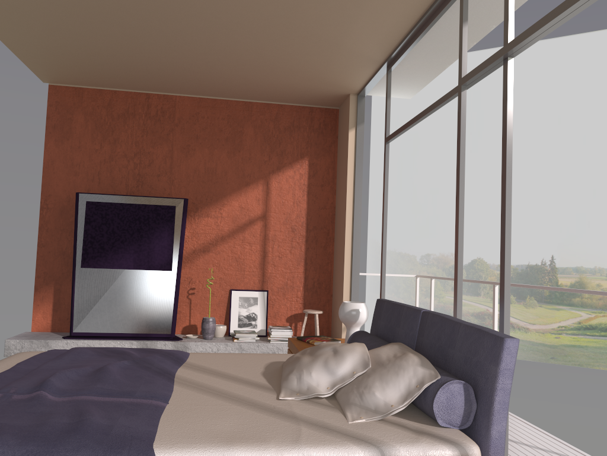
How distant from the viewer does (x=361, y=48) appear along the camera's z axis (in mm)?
4821

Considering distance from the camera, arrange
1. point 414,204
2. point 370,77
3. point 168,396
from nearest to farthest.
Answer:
point 168,396
point 370,77
point 414,204

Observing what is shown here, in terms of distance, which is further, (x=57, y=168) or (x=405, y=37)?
(x=57, y=168)

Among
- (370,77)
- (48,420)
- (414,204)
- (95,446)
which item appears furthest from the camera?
(414,204)

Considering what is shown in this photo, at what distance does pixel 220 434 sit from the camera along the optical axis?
187 cm

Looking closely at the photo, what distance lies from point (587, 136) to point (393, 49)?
18.2 m

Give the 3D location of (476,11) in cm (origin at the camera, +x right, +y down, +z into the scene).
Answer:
(133, -166, 405)

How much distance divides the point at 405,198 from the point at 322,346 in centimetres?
2130

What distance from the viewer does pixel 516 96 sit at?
70.1ft

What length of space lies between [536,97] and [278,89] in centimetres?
1810

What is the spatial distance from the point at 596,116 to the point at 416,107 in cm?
716

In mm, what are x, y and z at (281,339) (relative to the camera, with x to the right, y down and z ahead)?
(-242, 1245, 5888)

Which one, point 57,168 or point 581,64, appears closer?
point 57,168

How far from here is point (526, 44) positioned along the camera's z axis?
2762 mm

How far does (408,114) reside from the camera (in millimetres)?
23697

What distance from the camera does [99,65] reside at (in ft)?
18.1

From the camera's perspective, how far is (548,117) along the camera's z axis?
20.7m

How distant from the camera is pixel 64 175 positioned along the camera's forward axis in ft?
20.2

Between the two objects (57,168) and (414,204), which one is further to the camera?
(414,204)

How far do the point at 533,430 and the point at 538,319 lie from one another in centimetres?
1839

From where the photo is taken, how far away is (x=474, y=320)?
70.8ft

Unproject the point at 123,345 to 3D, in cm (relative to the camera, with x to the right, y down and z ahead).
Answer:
(-191, 124, 559)

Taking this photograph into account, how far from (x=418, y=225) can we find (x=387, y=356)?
832 inches
